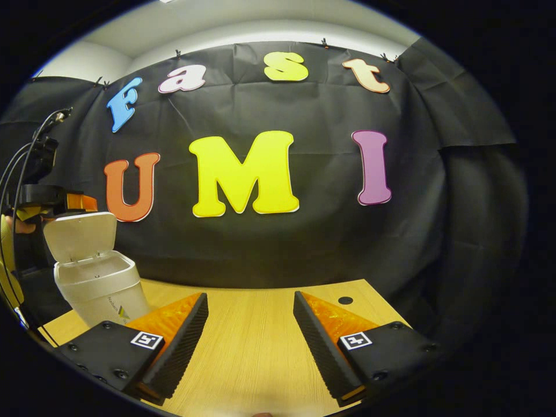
I need the actual distance from the point at column 264, row 187 to the point at column 397, row 142, not the on-screen one. -> The point at column 397, row 142 lies at a distance from the point at column 264, row 187 of about 59.5 cm.
I need the actual distance from the point at column 152, row 296 to the point at column 124, row 124, not the on-screen one. -> The point at column 124, row 124 lies at a distance from the point at column 152, row 296 of about 95.0 cm.
I need the actual distance from the point at column 158, row 193 to the point at column 170, row 113, not the on-screen one. -> The point at column 170, row 113 lies at a distance from the point at column 158, row 193 of about 41.0 cm.
Need depth of the point at column 152, row 296 from the camera. -> The distance between the lens and the point at column 152, row 296 is 53.5 cm.
What's the z-distance of the point at column 264, row 187 from the camera? -> Along the camera's viewing axis, the point at column 264, row 187 is 61.3 cm out.
